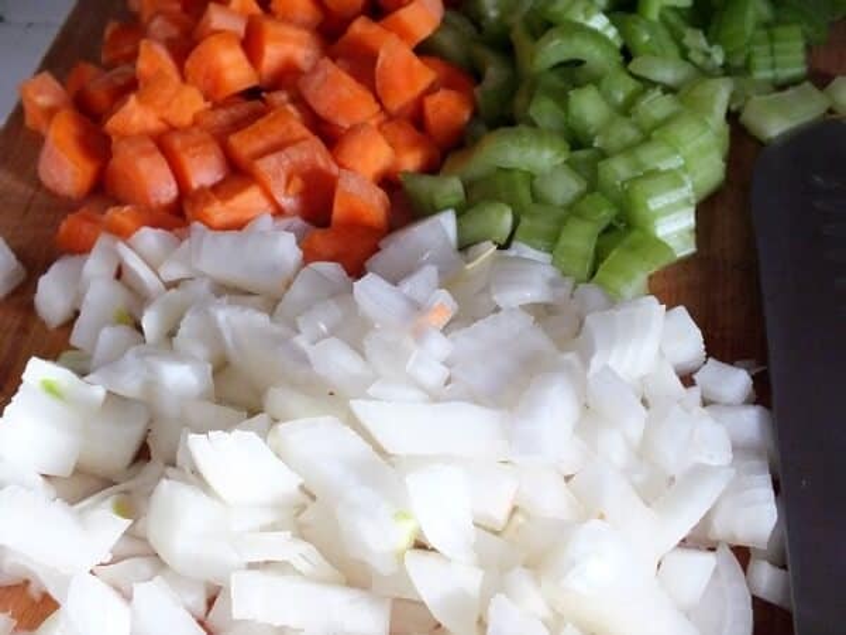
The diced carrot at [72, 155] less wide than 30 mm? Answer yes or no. Yes.
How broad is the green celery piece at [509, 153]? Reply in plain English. Roughly 8 mm.
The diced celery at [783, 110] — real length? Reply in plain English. Around 18 mm, longest side.
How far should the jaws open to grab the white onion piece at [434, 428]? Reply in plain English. About 9 mm.
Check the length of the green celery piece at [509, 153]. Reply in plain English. Best guess, 24 mm.
